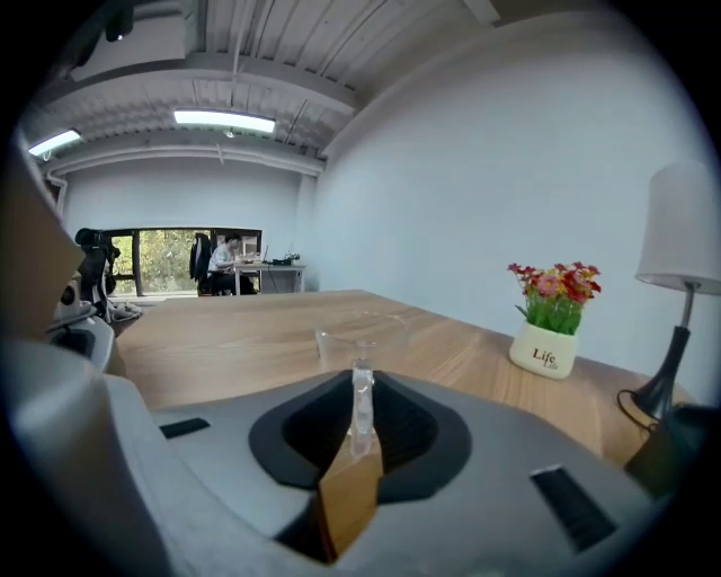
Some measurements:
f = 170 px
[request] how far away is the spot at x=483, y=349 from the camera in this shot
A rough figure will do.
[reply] From the viewpoint of this photo, the spot at x=483, y=349 is 289 mm away.
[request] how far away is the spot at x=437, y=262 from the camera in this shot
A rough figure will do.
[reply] From the viewpoint of this photo, the spot at x=437, y=262 is 1032 mm away.
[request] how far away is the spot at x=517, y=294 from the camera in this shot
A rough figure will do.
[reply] From the viewpoint of this photo, the spot at x=517, y=294 is 664 mm away.
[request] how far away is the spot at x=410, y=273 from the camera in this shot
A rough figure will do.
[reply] From the viewpoint of this photo, the spot at x=410, y=273 is 1214 mm away.
